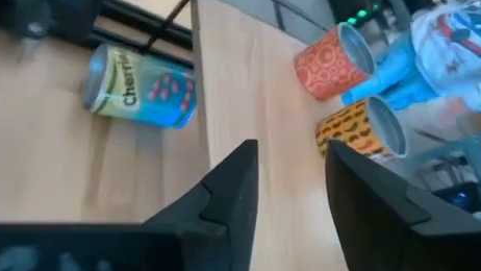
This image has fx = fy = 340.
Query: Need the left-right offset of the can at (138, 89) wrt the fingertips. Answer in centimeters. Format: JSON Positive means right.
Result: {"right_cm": -12.4}
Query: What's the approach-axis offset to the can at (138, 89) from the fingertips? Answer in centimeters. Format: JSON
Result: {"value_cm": 20.9}
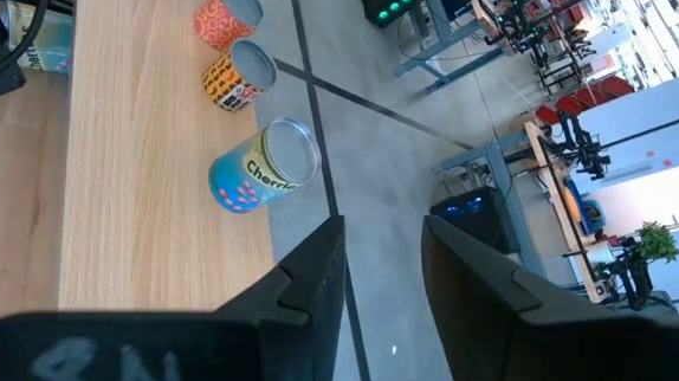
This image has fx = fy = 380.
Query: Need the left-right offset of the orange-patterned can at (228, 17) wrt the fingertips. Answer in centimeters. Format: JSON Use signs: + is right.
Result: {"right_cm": -13.8}
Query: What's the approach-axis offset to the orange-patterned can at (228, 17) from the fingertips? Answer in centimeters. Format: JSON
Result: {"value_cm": 36.5}
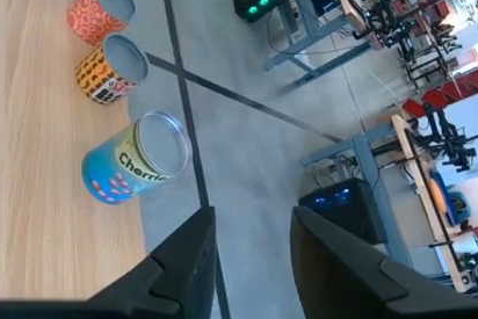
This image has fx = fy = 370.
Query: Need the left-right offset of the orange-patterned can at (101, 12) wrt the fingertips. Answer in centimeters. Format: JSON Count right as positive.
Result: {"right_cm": -13.8}
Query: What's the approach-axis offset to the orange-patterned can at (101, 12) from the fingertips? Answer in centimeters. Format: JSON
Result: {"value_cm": 36.4}
